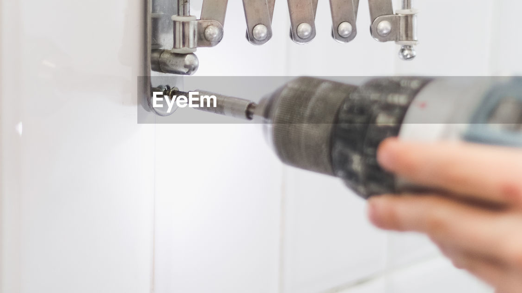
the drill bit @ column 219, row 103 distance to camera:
716 mm
